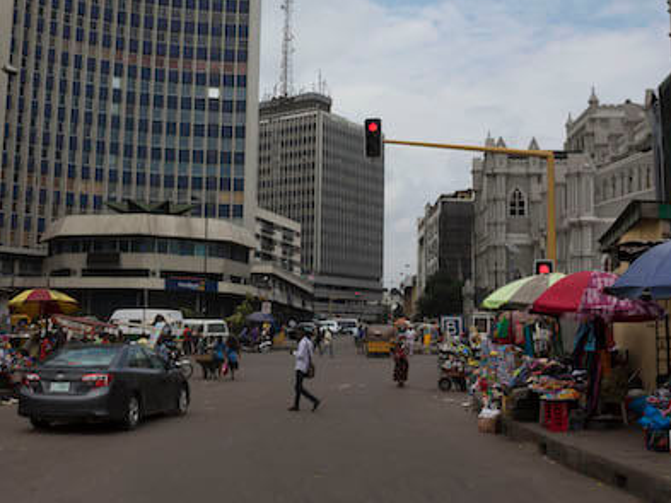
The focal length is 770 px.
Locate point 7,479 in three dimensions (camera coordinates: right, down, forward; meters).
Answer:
(-3.51, 2.45, 8.05)

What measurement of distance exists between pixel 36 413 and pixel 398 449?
5771 millimetres

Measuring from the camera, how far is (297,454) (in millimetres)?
10621

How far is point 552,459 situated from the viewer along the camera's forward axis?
11.6m

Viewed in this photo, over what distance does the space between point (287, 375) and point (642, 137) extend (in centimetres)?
5802

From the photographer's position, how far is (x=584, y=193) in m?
75.4

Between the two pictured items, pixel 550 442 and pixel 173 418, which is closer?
pixel 550 442

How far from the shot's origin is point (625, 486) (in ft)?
30.0

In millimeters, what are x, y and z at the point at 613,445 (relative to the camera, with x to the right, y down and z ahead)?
(3905, 2743, 11201)

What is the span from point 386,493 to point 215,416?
8.06 m

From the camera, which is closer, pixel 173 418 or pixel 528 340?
pixel 173 418

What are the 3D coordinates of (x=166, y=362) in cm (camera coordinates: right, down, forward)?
(-341, 224, 1533)

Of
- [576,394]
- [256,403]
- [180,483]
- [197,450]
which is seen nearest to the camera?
[180,483]

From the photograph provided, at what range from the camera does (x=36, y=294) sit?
2631 centimetres

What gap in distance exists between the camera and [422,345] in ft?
214

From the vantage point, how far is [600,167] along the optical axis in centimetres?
7655

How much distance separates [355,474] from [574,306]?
5.95 m

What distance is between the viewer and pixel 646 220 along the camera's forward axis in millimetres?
16110

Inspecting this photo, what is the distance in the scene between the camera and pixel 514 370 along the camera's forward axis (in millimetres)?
15653

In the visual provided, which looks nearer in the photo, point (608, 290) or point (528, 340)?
point (608, 290)

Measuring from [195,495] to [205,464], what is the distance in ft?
6.50

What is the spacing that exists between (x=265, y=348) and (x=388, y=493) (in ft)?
165

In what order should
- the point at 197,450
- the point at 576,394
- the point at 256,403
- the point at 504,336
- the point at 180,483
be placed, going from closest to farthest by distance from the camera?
the point at 180,483
the point at 197,450
the point at 576,394
the point at 256,403
the point at 504,336
